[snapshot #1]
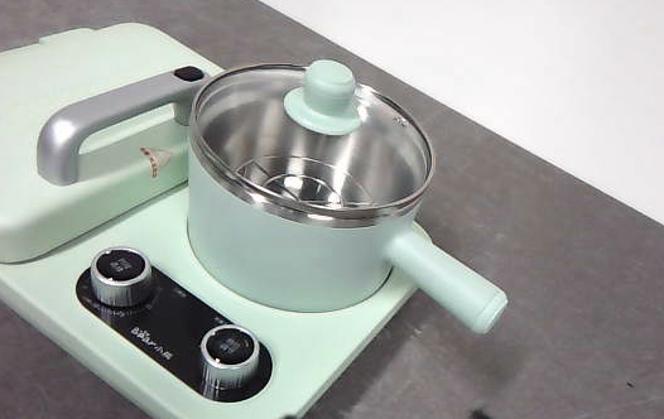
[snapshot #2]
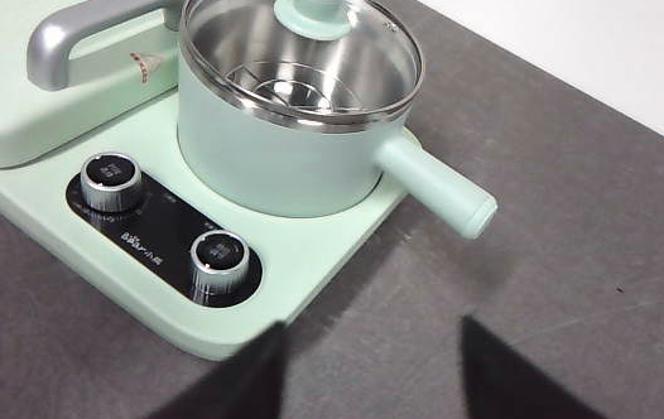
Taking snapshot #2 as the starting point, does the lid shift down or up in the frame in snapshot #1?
down

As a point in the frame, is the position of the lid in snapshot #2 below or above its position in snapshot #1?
above

